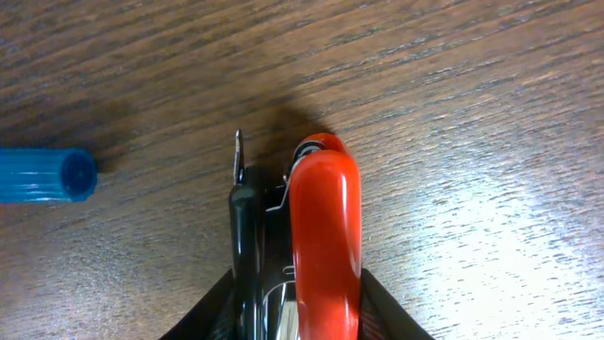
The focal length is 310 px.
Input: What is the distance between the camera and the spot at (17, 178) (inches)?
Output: 2.9 inches.
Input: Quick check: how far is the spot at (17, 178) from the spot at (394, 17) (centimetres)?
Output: 10.1 centimetres.
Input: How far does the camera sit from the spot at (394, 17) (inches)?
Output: 3.0 inches.
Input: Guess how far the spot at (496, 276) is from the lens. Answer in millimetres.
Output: 95 millimetres.
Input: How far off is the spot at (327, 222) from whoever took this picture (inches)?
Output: 2.7 inches.
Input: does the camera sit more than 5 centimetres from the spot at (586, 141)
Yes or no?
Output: Yes.
